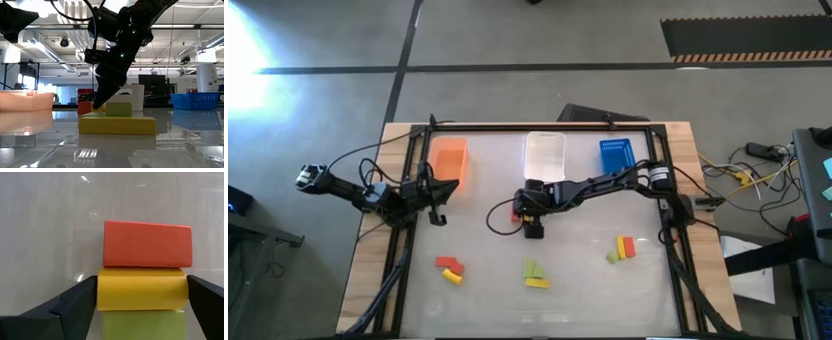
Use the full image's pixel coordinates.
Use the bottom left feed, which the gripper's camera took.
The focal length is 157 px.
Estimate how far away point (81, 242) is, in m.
0.12
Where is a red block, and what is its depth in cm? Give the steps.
Pixel: (147, 243)
Edge pixels: (104, 243), (192, 245)
Size in the image = √((192 - 104)² + (245 - 243)²) = 88 px
True size ≈ 5.7 cm
Depth = focal length × true size / size in the image = 157 × 5.7 / 88 = 10.2 cm
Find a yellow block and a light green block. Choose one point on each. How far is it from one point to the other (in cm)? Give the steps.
Yellow block: at (141, 296), depth ≈ 9.6 cm
Light green block: at (141, 328), depth ≈ 10.2 cm
Gap in the image plane ≈ 2.3 cm
Depth gap = 10.2 - 9.6 = 0.6 cm
Distance = √(gap in the image plane² + depth gap²) = √(2.3² + 0.6²) = 2.4 cm
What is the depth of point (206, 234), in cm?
14.1
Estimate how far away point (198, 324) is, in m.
0.13
